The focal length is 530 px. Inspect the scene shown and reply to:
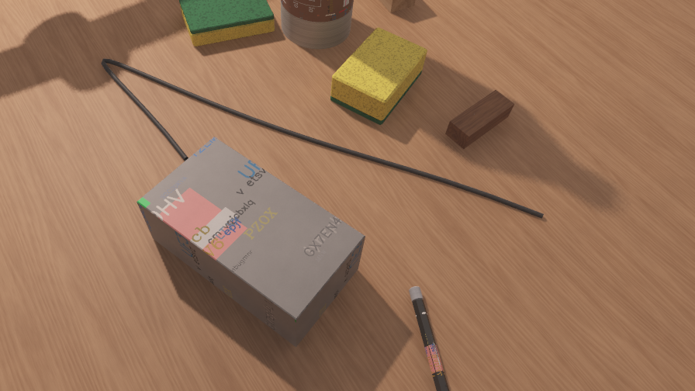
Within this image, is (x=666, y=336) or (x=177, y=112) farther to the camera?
(x=177, y=112)

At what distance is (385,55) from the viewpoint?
597mm

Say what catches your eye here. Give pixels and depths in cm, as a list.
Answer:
- block (479, 119): 57.7 cm
- sponge (378, 75): 57.8 cm

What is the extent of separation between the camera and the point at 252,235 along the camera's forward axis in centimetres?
42.6

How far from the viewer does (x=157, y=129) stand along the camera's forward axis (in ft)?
1.833

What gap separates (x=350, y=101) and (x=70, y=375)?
0.370 meters

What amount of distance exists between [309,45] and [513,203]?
30.6 centimetres

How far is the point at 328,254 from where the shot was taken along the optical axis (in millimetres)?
422

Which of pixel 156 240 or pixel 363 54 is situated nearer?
pixel 156 240

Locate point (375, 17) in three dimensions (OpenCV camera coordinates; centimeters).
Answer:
(3.7, -23.3, 69.4)

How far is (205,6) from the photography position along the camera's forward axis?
63.9 cm

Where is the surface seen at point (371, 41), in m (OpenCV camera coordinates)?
(0.027, -0.177, 0.609)

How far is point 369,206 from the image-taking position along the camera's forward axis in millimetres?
526

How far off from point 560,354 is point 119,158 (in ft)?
1.489

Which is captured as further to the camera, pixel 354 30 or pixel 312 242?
pixel 354 30

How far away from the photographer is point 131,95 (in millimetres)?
576

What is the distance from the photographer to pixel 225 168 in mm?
460

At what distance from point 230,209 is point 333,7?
29.3 centimetres
